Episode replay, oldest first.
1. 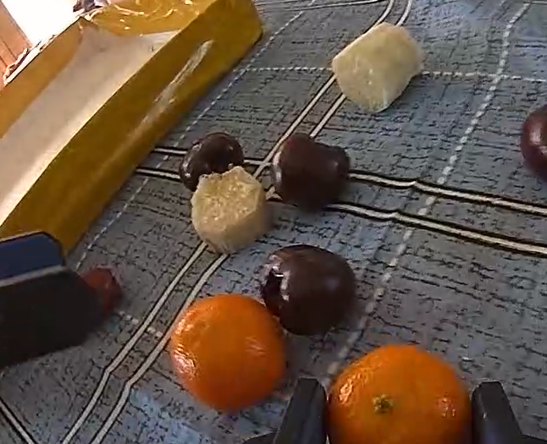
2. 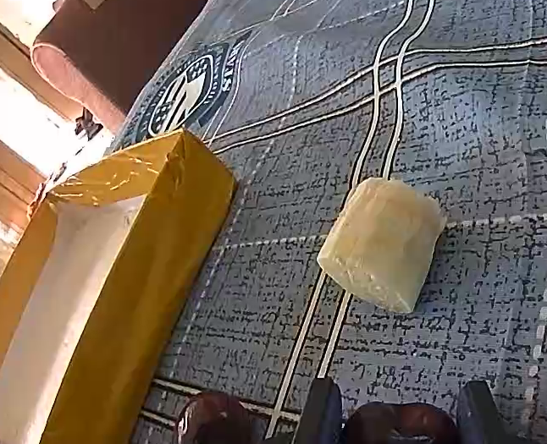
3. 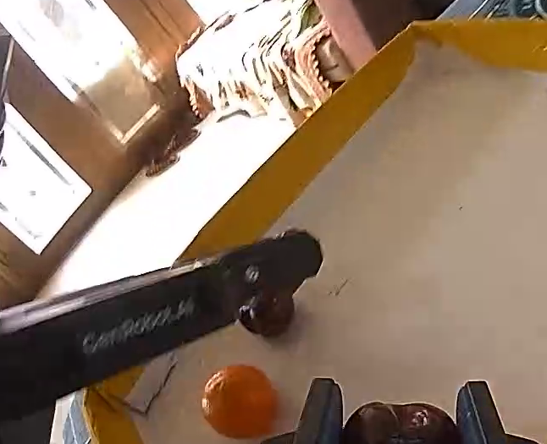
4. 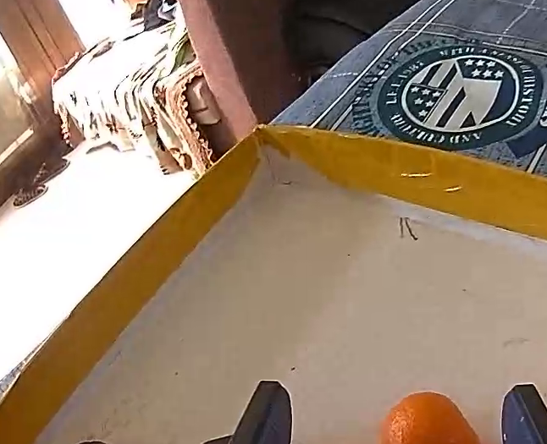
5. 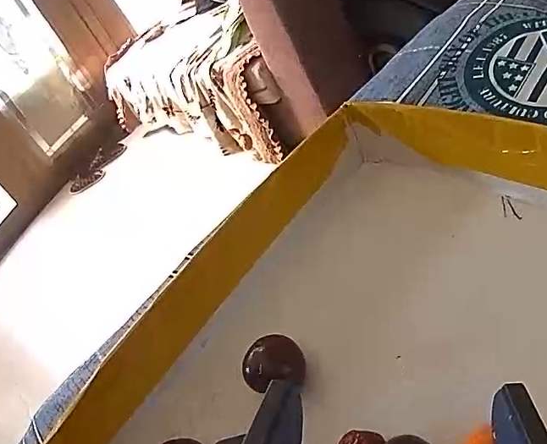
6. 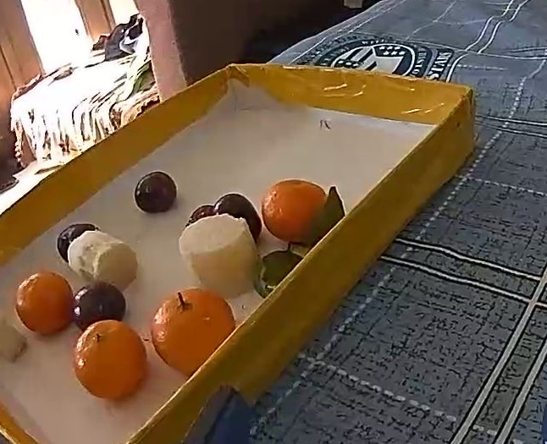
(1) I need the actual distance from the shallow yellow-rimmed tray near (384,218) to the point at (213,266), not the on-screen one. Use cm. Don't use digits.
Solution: nine centimetres
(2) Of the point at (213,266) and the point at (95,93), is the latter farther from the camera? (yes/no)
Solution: yes
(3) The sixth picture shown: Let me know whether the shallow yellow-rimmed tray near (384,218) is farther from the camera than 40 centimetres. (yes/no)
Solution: no
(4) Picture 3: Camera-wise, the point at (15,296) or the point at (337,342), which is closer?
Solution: the point at (337,342)
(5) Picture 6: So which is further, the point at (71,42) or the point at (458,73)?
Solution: the point at (71,42)
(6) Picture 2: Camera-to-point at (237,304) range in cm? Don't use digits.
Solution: twenty-one centimetres
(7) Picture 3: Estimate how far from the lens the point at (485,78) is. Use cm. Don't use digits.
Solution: thirty centimetres
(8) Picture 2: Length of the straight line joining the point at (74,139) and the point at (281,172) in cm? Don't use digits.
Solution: two hundred ninety-five centimetres
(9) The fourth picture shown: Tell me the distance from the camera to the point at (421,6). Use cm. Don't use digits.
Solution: forty-five centimetres
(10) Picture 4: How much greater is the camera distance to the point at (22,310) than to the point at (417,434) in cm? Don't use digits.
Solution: one hundred seventy-one centimetres
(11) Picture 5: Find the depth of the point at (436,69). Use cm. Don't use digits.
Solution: thirty-four centimetres
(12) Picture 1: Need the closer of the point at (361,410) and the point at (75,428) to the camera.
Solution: the point at (361,410)
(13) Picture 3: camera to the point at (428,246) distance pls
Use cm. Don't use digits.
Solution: twenty-four centimetres
